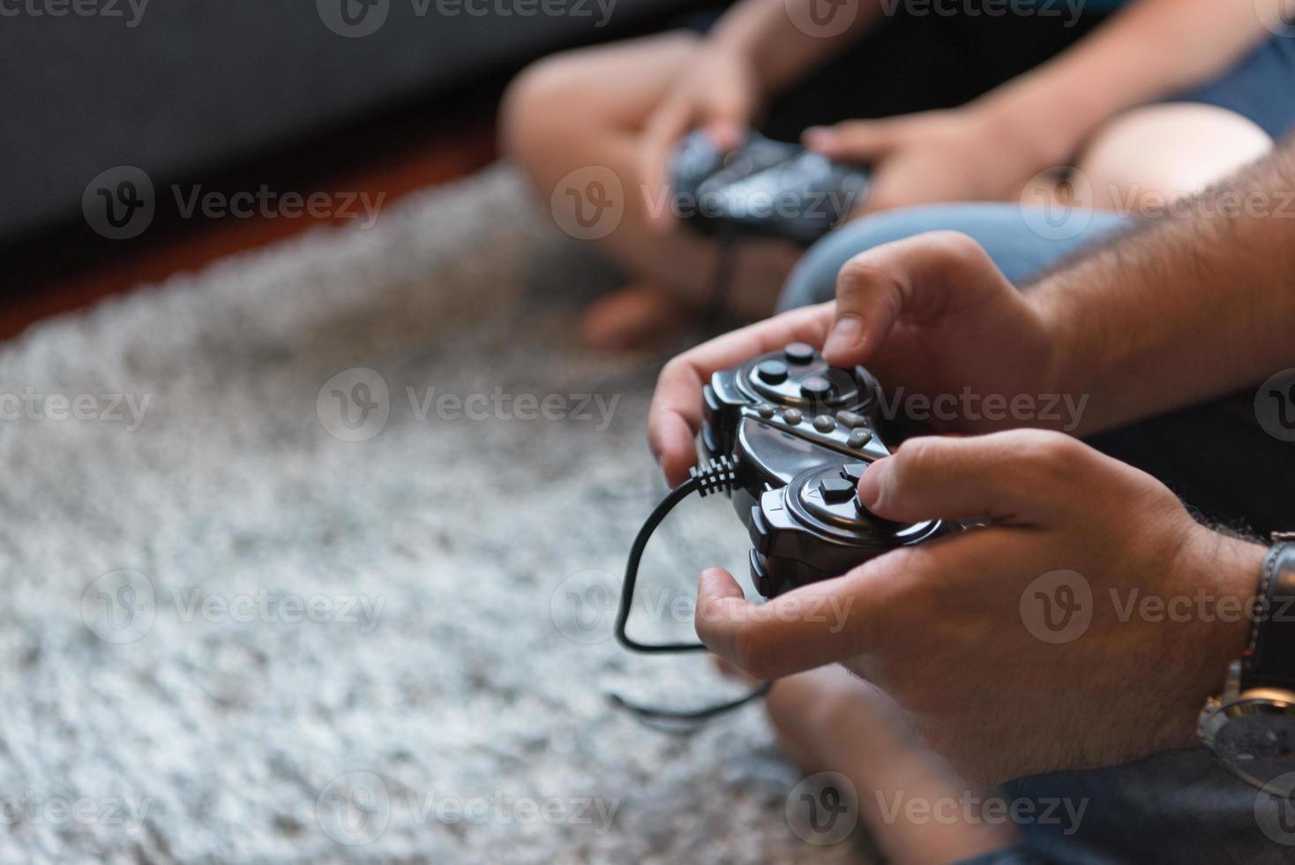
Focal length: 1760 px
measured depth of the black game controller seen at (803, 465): 0.723 metres
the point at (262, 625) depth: 1.063 metres
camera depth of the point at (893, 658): 0.680 metres
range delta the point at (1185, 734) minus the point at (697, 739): -0.264 metres
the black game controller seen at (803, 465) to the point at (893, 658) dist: 0.091 metres
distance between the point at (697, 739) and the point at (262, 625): 0.279 metres
